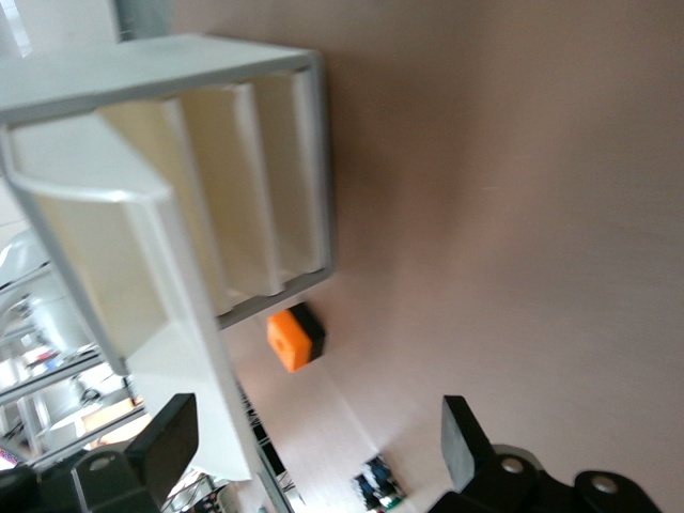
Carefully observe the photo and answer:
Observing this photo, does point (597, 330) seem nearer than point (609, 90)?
No

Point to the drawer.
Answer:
(91, 230)

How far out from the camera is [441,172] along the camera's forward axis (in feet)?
1.14

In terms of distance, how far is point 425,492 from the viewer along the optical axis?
578 mm

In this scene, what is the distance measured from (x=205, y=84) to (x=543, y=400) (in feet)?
1.29

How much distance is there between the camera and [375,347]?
0.55 meters

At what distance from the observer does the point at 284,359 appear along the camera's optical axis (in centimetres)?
70.0

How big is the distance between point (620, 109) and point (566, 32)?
53 mm

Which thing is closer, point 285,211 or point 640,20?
point 640,20

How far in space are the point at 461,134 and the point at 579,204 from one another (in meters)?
0.10

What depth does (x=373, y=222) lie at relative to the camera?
0.45m

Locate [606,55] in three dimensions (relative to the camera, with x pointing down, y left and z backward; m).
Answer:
(-0.111, -0.141, -0.221)

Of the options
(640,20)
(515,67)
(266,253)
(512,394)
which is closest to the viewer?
(640,20)

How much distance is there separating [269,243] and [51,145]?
0.25 metres

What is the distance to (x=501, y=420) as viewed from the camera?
0.40 metres

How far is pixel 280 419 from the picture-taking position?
3.754 feet

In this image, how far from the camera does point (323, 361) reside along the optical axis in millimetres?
719

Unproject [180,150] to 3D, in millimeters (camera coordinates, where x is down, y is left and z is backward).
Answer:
(-101, 151, -377)
